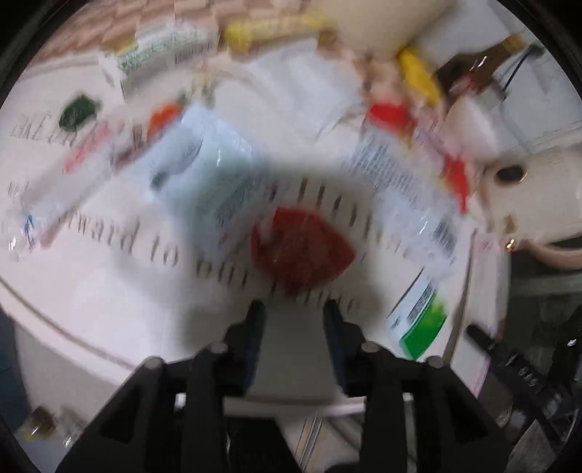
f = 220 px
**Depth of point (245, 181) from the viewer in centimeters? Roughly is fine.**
17

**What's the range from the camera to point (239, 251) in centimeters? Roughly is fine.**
16

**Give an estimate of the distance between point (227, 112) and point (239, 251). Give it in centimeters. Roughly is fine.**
13

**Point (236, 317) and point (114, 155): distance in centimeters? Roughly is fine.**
17

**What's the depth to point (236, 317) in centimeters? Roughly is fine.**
16

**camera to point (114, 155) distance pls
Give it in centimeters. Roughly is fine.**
13

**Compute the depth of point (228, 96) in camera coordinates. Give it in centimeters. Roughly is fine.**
17

